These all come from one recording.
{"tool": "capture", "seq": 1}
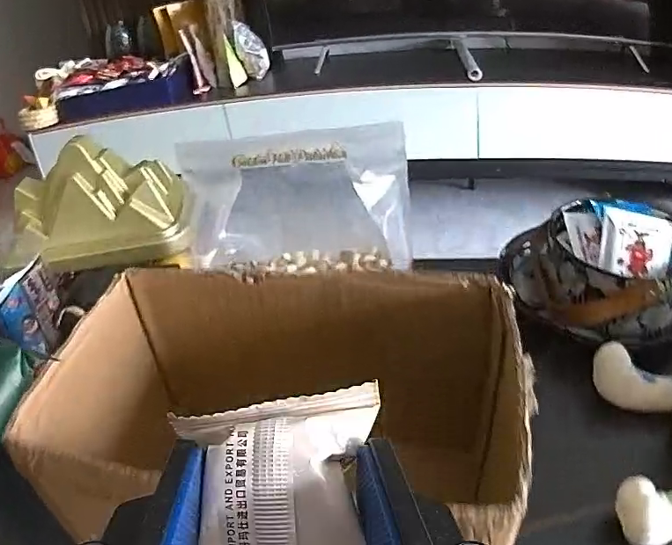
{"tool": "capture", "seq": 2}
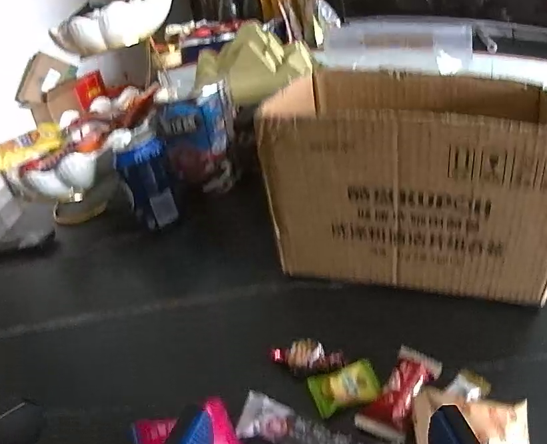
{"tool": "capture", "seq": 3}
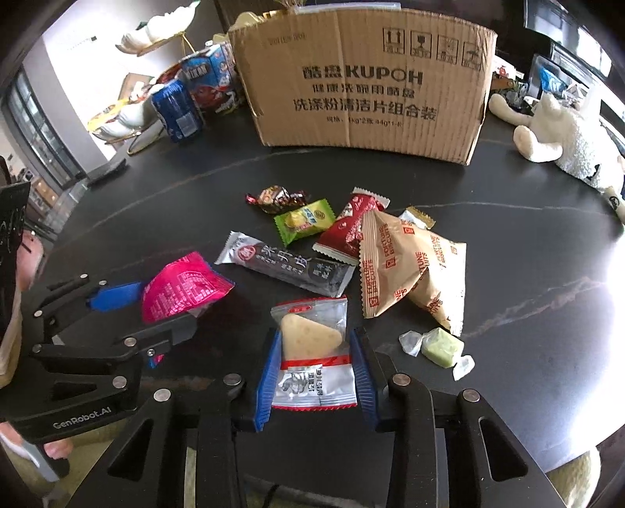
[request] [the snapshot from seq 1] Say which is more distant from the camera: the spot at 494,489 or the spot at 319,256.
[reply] the spot at 319,256
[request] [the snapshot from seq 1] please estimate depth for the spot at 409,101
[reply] about 51.3 in
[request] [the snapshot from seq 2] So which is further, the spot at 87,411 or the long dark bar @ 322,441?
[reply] the spot at 87,411
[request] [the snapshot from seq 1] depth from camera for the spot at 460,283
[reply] about 11.5 in
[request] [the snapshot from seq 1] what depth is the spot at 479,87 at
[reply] about 49.6 in
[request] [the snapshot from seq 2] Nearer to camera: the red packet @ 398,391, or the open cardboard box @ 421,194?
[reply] the red packet
